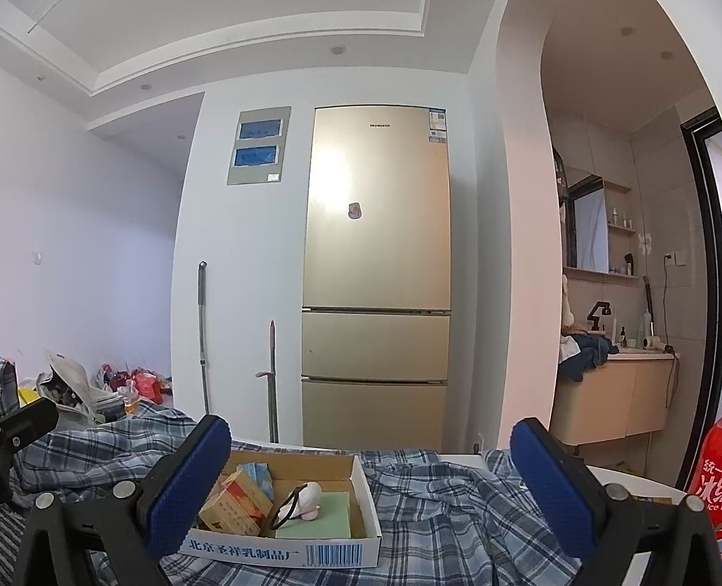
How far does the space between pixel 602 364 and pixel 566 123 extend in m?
1.505

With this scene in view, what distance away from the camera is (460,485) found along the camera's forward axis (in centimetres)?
34.3

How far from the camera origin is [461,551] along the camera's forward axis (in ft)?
0.799

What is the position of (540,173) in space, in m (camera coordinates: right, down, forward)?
(0.754, -0.525, 1.212)

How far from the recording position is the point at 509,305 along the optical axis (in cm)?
122.2

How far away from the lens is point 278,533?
0.236 metres

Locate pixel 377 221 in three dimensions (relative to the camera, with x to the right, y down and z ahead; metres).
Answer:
(0.058, -0.255, 1.168)

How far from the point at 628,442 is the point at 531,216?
1.601m

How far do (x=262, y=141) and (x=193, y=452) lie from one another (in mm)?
1981

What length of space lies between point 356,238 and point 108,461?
1.006 metres

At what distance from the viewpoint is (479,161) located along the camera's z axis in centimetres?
160.5

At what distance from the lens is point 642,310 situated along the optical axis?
5.007 feet

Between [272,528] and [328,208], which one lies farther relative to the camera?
[328,208]

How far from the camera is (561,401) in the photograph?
1216mm

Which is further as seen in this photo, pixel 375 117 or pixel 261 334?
pixel 261 334

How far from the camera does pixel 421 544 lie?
263mm

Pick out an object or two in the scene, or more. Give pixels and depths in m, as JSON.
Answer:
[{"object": "shirt", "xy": [424, 557], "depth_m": 0.240}, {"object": "box", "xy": [282, 552], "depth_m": 0.216}]

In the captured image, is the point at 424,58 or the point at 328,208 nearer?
the point at 328,208
